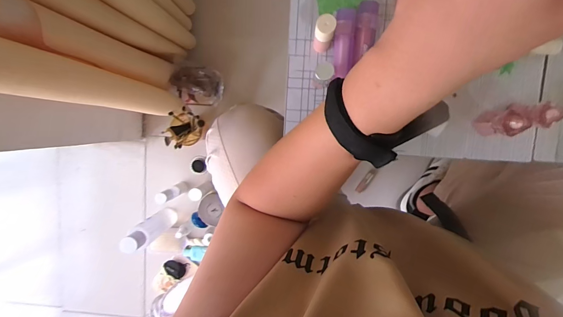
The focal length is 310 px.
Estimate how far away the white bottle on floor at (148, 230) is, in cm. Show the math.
Opposite edges: (121, 251), (174, 209)
Actual size ≈ 19.0 cm
Size in the image = √((174 - 121)² + (251 - 209)²) = 68 px
Distance from the camera = focal length · actual size / size in the image = 310 · 19.0 / 68 = 86.6 cm
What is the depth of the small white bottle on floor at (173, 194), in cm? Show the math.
Opposite edges: (155, 201), (188, 184)
Actual size ≈ 10.9 cm
Size in the image = √((188 - 155)² + (201 - 184)²) = 37 px
Distance from the camera = focal length · actual size / size in the image = 310 · 10.9 / 37 = 91.3 cm
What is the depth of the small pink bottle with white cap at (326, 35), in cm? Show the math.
Opposite edges: (328, 13), (318, 52)
Actual size ≈ 4.4 cm
Size in the image = √((328 - 318)² + (52 - 13)²) = 40 px
Distance from the camera = focal length · actual size / size in the image = 310 · 4.4 / 40 = 34.1 cm
